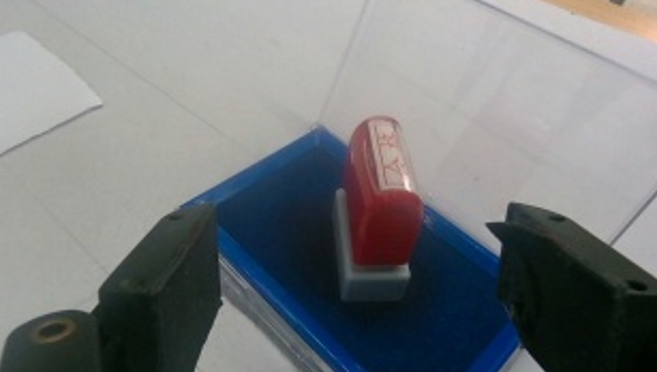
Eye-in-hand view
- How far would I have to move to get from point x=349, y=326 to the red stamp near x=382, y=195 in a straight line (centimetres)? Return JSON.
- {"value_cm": 5.5}
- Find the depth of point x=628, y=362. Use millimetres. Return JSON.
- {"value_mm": 70}
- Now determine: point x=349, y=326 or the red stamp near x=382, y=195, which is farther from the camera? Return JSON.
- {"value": "point x=349, y=326"}
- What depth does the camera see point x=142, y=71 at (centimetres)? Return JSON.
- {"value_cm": 28.7}
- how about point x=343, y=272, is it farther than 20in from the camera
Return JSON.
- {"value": false}
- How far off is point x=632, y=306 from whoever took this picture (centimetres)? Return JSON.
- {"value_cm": 6.8}
